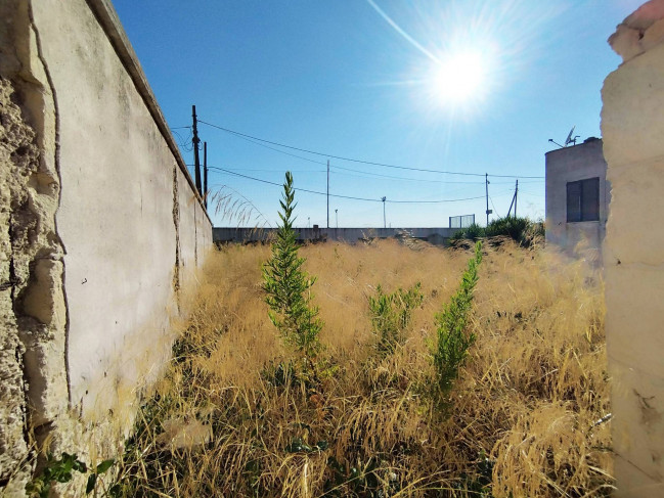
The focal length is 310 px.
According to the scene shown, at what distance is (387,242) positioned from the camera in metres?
8.10

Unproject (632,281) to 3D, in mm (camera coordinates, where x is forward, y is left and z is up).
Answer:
(965, -926, -101)

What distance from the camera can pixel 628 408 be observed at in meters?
1.01

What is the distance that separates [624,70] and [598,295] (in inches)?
112

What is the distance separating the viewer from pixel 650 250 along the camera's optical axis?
91 cm

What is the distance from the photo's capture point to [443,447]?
4.67 ft

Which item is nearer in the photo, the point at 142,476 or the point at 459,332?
the point at 142,476

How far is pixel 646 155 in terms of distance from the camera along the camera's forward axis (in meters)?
0.92

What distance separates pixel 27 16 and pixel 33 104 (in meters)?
0.22

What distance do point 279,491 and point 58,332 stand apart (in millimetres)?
937

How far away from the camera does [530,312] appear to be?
291 centimetres

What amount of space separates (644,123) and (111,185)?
1898 mm

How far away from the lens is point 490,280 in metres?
3.94

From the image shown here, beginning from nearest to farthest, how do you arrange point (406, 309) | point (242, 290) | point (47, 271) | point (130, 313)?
point (47, 271)
point (130, 313)
point (406, 309)
point (242, 290)

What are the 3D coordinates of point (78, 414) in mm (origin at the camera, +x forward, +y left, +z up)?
(972, 790, -516)

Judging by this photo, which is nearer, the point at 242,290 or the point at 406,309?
the point at 406,309

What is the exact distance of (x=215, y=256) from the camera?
289 inches

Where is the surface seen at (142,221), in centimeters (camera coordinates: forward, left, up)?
(182, 110, 16)

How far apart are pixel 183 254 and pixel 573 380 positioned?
3.52 metres

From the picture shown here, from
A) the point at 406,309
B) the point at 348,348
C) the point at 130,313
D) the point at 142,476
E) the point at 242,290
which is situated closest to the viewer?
the point at 142,476

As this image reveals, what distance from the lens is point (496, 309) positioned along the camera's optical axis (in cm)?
293

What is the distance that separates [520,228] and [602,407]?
12.2m

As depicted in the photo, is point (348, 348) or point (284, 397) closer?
point (284, 397)
